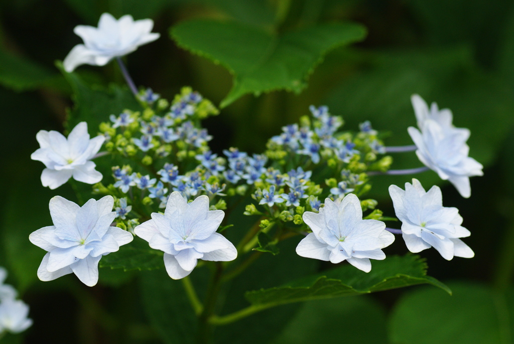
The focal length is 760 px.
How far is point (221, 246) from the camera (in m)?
0.278
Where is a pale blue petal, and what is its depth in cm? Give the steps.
Location: (313, 248)
Opposite edges: (298, 242), (329, 255)
Size in pixels = √((329 − 298)² + (255 − 242)²) = 34 px
Real size ≈ 1.2 cm
Distance = focal length × real size ÷ size in pixels = 760 × 1.2 ÷ 34 = 26.8 cm
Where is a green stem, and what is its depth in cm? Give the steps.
Location: (210, 305)
Opposite edges: (202, 343), (218, 261)
Size in pixels = √((218 − 202)² + (343 − 261)²) = 84 px
Real size ≈ 3.7 cm
Distance = focal length × real size ÷ size in pixels = 760 × 3.7 ÷ 84 = 33.5 cm
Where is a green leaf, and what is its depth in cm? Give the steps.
Location: (349, 282)
Opposite edges: (247, 299), (426, 268)
Size in pixels = √((426 − 247)² + (299 − 268)²) = 182 px
Real size ≈ 7.6 cm
Distance = focal length × real size ÷ size in pixels = 760 × 7.6 ÷ 182 = 31.7 cm
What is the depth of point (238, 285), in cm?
41.1
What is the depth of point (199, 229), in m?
0.282
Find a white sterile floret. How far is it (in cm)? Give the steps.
Location: (78, 239)
Opposite edges: (38, 273), (113, 205)
Size in pixels = √((113 − 38)² + (273 − 205)²) = 101 px
Real size ≈ 3.7 cm
Distance = focal length × real size ÷ size in pixels = 760 × 3.7 ÷ 101 = 27.8 cm
